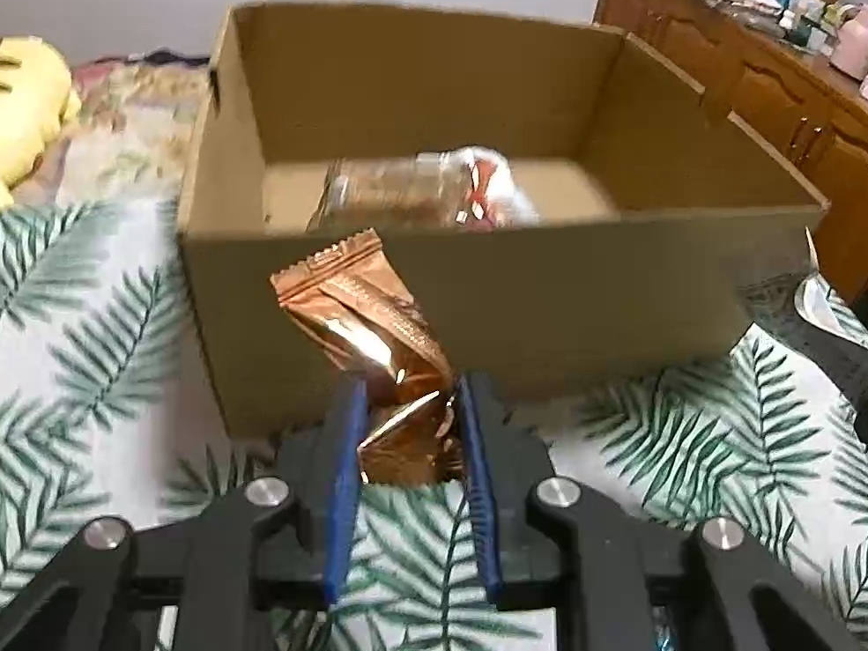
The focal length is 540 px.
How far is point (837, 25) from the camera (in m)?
1.217
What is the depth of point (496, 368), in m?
0.239
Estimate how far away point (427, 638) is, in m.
0.175
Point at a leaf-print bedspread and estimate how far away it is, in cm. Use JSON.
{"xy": [48, 401], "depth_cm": 22.1}
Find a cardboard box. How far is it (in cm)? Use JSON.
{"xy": [655, 198], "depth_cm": 37.8}
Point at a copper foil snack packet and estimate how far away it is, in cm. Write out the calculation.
Position in the image: (346, 297)
Edges: (323, 250), (436, 481)
Apparent span = √((436 - 323)² + (481 - 250)²) = 257 px
Real span ≈ 6.2 cm
Depth = focal length × real span / apparent span = 540 × 6.2 / 257 = 13.0 cm
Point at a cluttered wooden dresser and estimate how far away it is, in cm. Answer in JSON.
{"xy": [758, 75], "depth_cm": 135.5}
